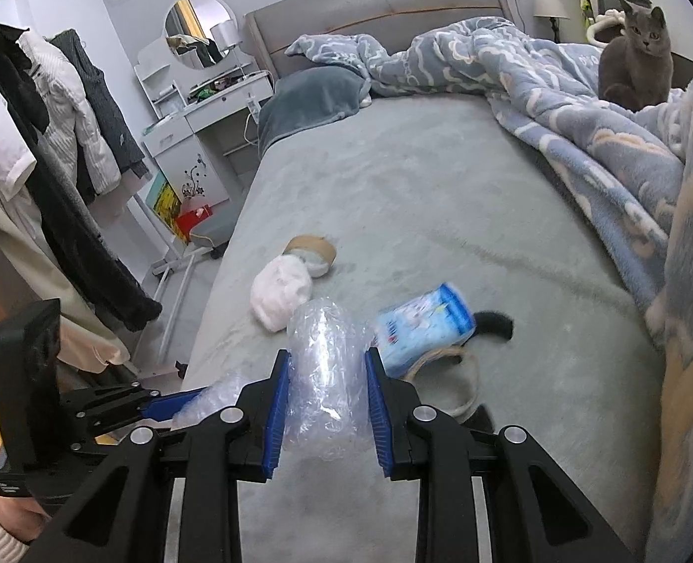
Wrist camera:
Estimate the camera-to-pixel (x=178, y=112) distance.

130.9 cm.

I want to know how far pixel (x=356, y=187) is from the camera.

44.9 cm.

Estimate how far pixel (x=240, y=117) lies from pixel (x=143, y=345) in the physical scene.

134.4 cm.

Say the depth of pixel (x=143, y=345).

100.3 cm.

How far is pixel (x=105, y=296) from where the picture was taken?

55.8 cm.

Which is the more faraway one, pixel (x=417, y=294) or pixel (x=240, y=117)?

Pixel (x=240, y=117).

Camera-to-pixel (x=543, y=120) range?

34.5 cm.

